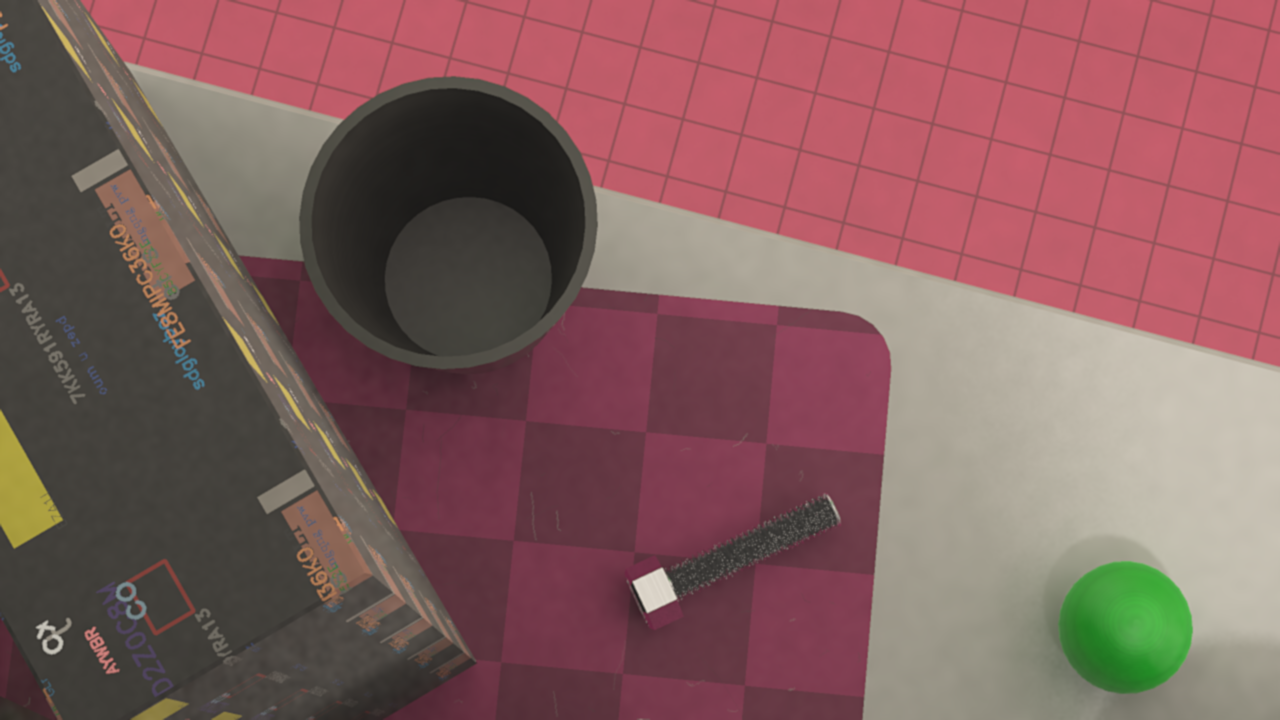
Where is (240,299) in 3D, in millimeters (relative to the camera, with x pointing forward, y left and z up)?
(595, 85, 13)

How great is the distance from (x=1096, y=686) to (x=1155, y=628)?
26 millimetres

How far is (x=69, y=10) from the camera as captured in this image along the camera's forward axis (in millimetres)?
593

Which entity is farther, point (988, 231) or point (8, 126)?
point (988, 231)

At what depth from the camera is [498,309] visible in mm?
756

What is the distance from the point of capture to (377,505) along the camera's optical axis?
0.69 m

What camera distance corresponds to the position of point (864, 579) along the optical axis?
74.8 cm

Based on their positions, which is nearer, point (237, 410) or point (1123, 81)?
point (237, 410)

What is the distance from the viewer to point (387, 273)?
75.8cm

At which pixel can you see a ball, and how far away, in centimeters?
[1125, 627], 71.2 centimeters

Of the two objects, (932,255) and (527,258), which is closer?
(527,258)

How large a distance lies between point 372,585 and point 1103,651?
11.47 inches

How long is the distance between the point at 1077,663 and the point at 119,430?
332mm

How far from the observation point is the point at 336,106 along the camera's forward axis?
1.71 m

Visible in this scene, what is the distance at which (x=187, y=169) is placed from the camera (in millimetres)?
759

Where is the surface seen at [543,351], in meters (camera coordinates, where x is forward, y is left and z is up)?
(0.758, 0.026, 0.002)

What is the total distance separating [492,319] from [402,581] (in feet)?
0.63

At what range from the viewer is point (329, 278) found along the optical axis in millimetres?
689
